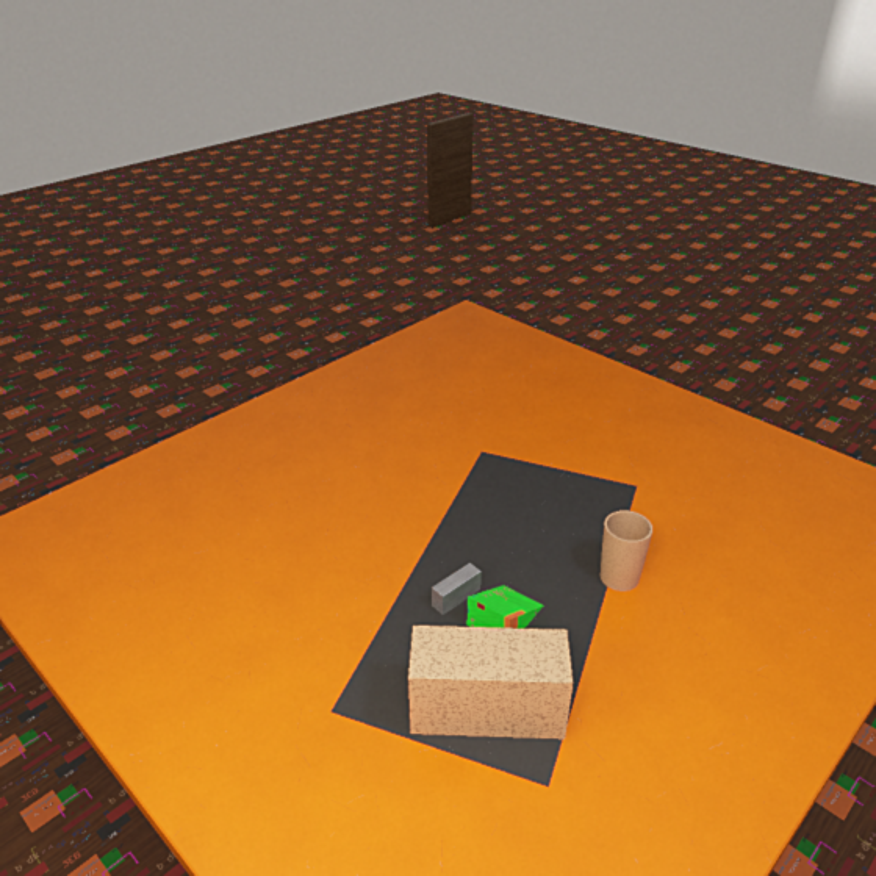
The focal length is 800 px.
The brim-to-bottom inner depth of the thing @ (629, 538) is 79mm.
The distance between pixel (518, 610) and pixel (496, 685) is 152mm.
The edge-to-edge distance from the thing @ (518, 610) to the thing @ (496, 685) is 48mm.
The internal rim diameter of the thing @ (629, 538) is 49mm.
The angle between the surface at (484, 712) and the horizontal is 90°.
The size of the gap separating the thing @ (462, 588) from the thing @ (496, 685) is 92mm.
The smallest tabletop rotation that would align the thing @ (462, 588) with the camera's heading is 49°.
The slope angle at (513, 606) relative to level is 31°.
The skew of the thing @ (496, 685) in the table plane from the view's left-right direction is 2°.
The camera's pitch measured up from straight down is 55°.
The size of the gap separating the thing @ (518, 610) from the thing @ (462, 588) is 18mm.
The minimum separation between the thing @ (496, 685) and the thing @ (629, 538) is 155mm.
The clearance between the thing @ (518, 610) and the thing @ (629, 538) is 83mm.
